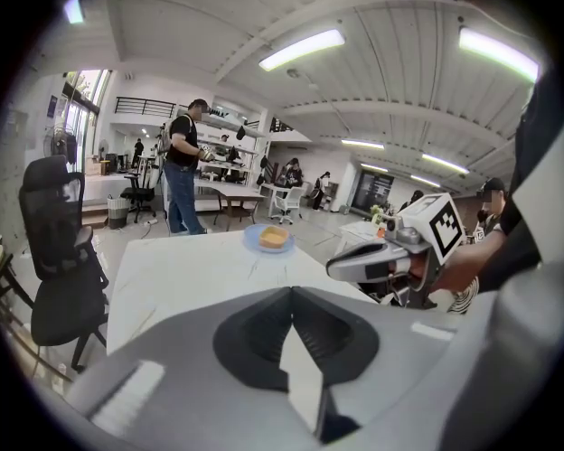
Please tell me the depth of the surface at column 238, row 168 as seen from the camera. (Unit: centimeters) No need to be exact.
254 cm
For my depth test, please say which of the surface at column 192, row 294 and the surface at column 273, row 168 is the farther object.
the surface at column 273, row 168
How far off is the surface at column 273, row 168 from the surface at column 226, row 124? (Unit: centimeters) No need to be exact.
408 cm
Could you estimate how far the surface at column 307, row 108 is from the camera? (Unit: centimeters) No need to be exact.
263 cm
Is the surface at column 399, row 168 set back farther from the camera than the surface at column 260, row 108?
yes
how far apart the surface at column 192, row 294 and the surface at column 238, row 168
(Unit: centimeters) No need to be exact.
267 cm
